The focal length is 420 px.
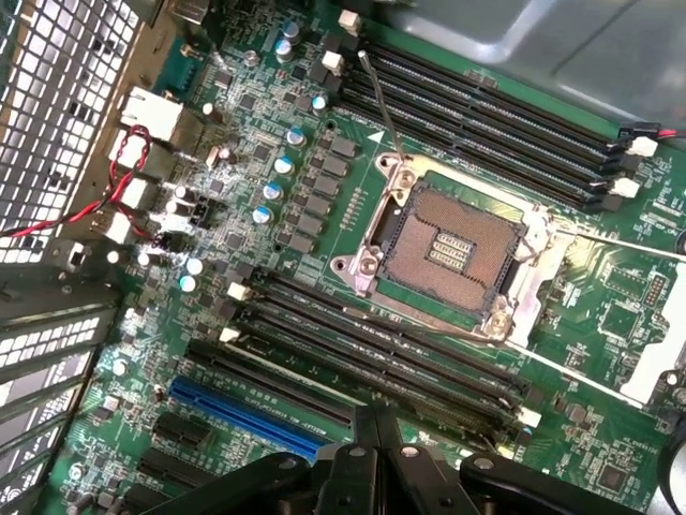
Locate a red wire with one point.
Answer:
(93, 205)

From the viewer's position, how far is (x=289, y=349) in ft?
0.670

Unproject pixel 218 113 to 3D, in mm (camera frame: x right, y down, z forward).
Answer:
(-61, -73, 206)

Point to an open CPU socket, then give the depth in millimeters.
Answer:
(450, 252), 210 millimeters

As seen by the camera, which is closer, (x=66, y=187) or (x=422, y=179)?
(x=66, y=187)

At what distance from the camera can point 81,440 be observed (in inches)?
8.53

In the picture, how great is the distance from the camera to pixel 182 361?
0.706 feet

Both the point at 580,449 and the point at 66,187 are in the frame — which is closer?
the point at 66,187

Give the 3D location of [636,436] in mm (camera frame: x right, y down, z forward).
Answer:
(148, 87, 209)

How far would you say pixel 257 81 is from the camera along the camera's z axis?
212mm

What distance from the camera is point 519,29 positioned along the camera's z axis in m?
0.177

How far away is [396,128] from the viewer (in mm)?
205

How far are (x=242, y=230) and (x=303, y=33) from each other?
0.338 ft

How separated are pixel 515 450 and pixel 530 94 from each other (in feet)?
0.568

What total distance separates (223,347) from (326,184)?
0.097 metres

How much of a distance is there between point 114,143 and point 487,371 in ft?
0.664

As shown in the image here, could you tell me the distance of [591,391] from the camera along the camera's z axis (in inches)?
8.26

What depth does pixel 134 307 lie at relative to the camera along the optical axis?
21.5cm
